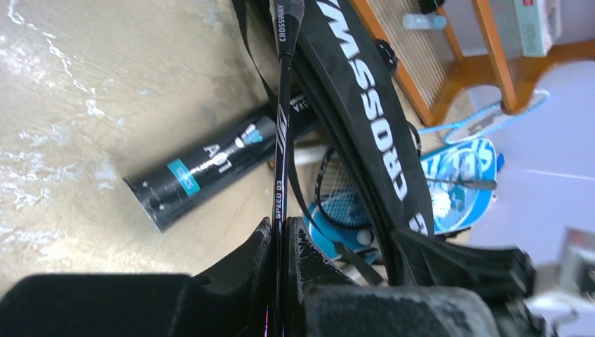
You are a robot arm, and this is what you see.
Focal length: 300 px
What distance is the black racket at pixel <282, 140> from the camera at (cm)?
13.6cm
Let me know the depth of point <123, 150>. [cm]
30.4cm
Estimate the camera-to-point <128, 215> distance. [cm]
31.7cm
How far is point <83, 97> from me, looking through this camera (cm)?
27.8cm
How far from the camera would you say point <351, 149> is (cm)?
39.0cm
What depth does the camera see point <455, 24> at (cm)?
59.6cm
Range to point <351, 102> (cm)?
38.4cm
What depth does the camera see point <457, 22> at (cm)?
59.3cm
